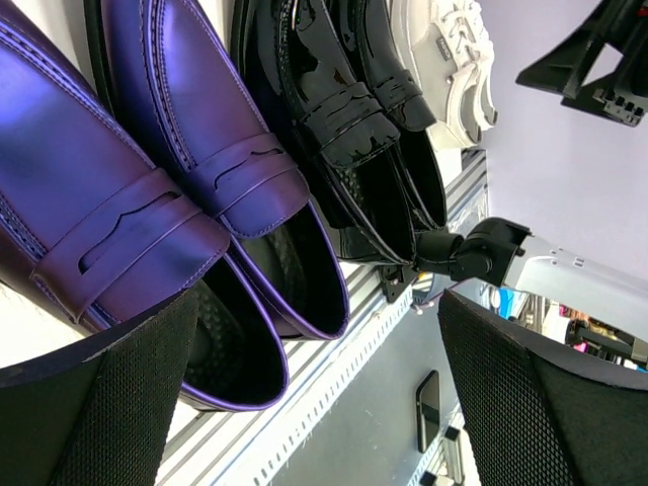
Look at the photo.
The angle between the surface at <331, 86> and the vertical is 60 degrees.
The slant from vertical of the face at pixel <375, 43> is 71 degrees.
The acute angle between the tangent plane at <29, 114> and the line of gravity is 81 degrees.
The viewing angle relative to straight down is 50 degrees.
